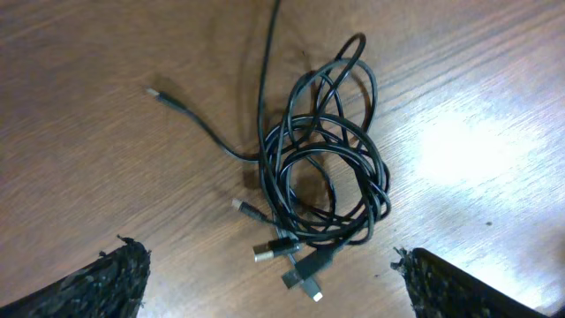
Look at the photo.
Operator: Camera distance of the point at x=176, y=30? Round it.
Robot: 19 centimetres
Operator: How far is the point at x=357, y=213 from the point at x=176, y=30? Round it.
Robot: 20 centimetres
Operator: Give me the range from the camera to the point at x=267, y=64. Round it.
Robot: 21 centimetres
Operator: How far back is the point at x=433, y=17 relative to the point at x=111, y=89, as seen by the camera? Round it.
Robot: 4 centimetres
